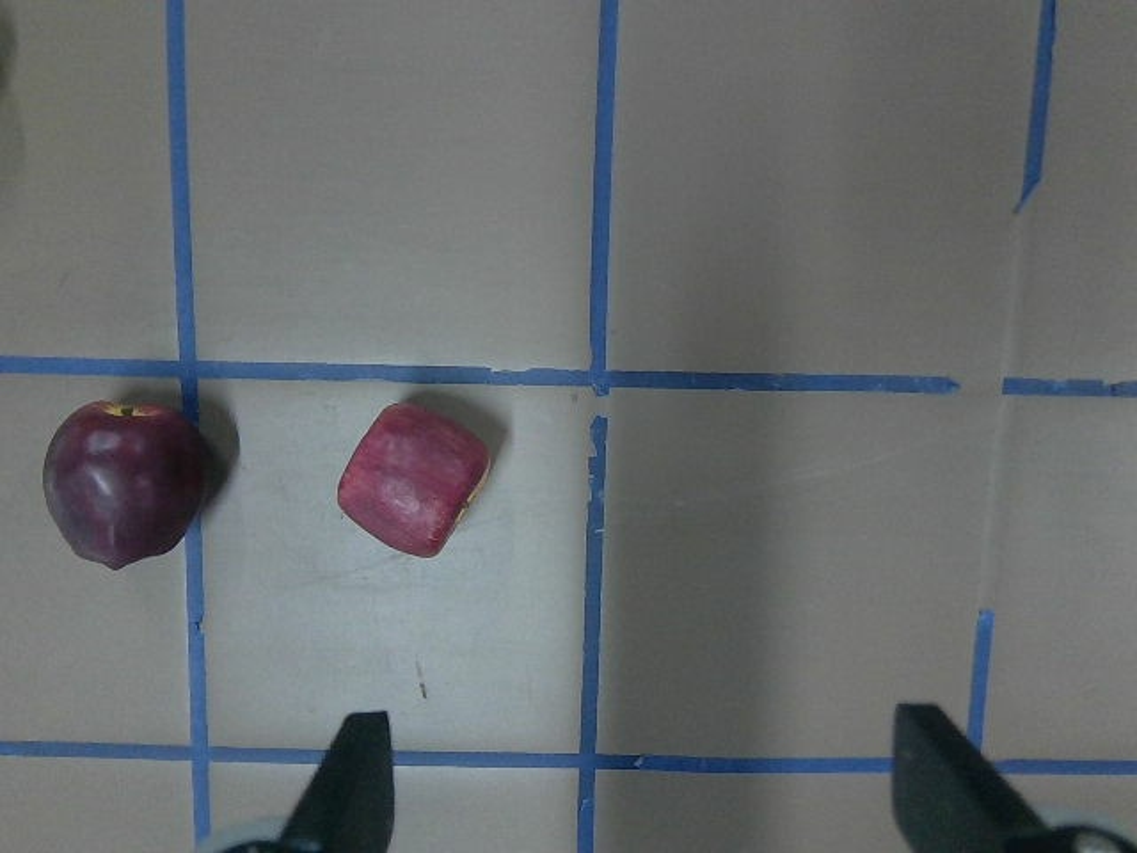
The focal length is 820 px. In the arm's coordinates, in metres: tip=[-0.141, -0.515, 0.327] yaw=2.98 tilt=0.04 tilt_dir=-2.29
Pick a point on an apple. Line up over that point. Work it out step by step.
Apple: pixel (125, 466)
Where the gripper would land: (588, 481)
Error right in the picture ≈ -0.240 m
Error up in the picture ≈ 0.022 m
Picture right, in the arm's axes = (cos(yaw), sin(yaw)) = (cos(2.98), sin(2.98)) = (-0.987, 0.161)
Picture up, in the arm's axes = (-sin(yaw), cos(yaw)) = (-0.161, -0.987)
Move = error right × picture right + error up × picture up = -0.240 × (-0.987, 0.161) + 0.022 × (-0.161, -0.987) = (0.233, -0.060) m
Target = tip + move = (-0.141, -0.515) + (0.233, -0.060) = (0.092, -0.575) m
Length of the move = √(0.233² + (-0.060)²) = 0.241 m
Lined up to begin with (within 0.02 m)? 0.241 ≥ 0.02, so no
